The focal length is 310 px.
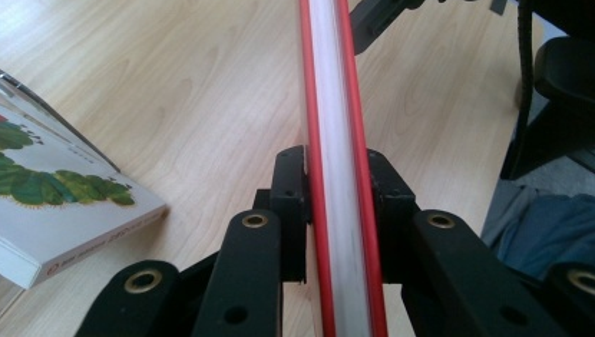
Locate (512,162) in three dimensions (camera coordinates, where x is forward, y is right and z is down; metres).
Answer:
(0.390, 0.271, -0.007)

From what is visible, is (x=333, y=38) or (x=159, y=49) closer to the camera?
(x=333, y=38)

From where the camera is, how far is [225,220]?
28.9 centimetres

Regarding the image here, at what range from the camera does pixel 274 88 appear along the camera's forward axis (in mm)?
343

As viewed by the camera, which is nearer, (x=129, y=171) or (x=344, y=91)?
(x=344, y=91)

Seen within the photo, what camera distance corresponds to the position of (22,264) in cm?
14.7

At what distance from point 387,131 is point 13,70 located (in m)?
0.382

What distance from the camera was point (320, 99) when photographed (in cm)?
8.5

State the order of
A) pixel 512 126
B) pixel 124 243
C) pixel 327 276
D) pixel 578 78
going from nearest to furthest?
pixel 327 276 → pixel 124 243 → pixel 578 78 → pixel 512 126

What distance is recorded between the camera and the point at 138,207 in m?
0.243

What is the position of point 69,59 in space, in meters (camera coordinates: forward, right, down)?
(0.310, -0.230, -0.110)

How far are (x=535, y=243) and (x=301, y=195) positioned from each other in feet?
1.239

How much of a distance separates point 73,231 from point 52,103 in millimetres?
184

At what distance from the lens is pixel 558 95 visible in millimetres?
326

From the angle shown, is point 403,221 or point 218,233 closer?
point 403,221

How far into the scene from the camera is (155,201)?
0.887ft

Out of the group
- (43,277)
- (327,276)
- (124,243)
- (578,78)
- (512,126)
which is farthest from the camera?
(512,126)

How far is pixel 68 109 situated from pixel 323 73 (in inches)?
12.15

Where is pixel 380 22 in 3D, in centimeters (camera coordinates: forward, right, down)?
(17.3, 4.6, -8.2)

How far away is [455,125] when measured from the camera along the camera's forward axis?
1.215 ft

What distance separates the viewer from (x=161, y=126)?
1.004 feet

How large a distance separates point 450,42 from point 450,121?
12.0 centimetres

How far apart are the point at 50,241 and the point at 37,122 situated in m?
0.178
